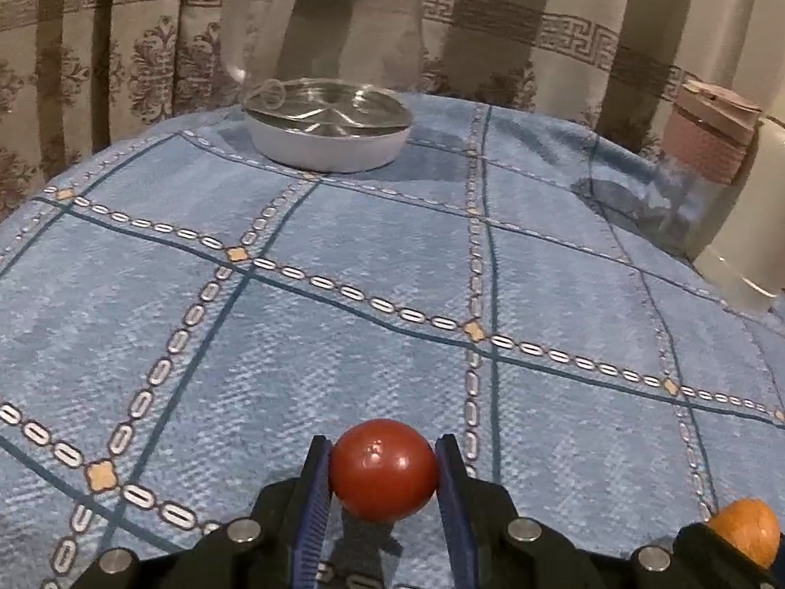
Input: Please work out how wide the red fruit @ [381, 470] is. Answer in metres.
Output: About 0.030 m across.
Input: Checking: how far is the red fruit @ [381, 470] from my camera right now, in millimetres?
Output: The camera is 107 mm from the red fruit @ [381, 470].
